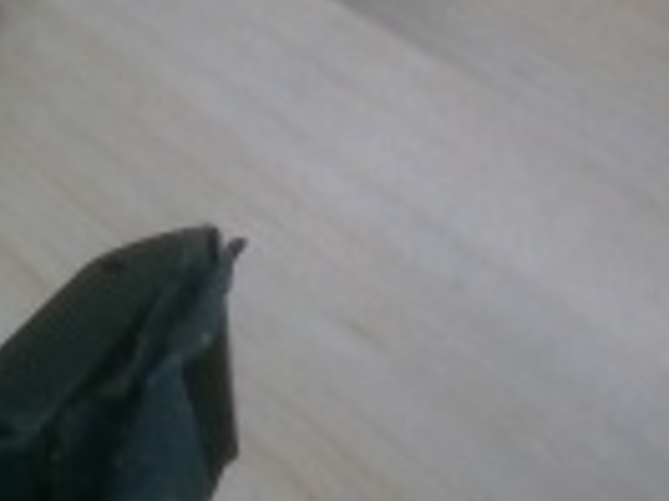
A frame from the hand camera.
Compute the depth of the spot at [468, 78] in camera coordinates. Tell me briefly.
Looks like 172 millimeters.
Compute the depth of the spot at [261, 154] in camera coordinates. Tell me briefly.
Looks like 176 millimeters.
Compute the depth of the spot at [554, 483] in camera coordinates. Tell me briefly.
Looks like 142 millimeters.
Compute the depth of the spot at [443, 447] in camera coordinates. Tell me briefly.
Looks like 148 millimeters.
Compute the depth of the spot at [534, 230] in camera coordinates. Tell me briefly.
Looks like 158 millimeters.
